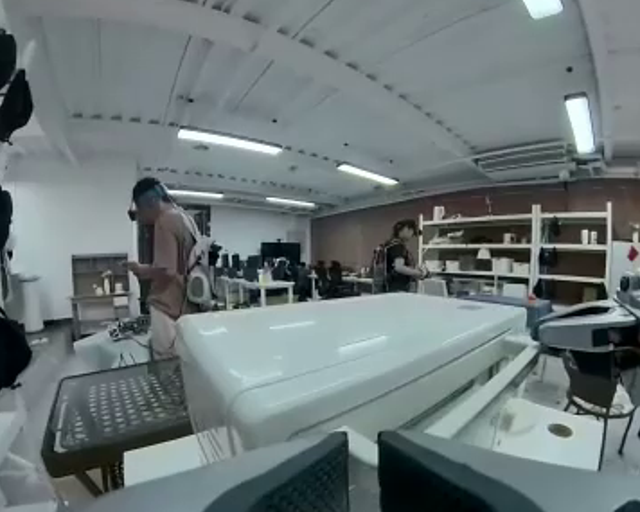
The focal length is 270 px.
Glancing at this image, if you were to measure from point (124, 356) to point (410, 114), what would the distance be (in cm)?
336.6

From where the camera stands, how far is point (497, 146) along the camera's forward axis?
339.5cm

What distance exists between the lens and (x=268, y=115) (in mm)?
3248

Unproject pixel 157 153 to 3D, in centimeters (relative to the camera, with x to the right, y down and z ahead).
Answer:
(-259.5, -168.2, 406.8)

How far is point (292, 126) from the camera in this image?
353.8 centimetres

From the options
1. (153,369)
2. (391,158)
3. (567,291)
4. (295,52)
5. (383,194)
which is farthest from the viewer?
(383,194)

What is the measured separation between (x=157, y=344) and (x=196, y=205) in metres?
4.784

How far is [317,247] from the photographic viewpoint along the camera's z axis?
252.95 inches

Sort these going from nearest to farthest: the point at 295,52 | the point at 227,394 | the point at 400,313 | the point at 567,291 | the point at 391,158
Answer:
the point at 227,394
the point at 400,313
the point at 295,52
the point at 567,291
the point at 391,158

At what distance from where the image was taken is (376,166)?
4.774m

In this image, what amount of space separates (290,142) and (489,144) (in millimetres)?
2905

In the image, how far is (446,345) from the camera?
0.197 m

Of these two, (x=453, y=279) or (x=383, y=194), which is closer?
(x=453, y=279)

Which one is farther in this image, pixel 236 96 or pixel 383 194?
pixel 383 194

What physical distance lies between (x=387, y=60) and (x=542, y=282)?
10.803ft

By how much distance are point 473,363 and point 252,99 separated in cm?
335.3

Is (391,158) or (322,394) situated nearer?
(322,394)

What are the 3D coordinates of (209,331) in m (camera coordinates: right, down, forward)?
(-0.102, 0.066, 0.237)

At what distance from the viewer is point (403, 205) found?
199.84 inches

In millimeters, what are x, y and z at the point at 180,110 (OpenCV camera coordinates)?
(-1627, -1717, 2938)

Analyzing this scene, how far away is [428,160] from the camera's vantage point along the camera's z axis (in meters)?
4.297

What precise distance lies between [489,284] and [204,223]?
5.458m

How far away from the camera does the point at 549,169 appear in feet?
10.015
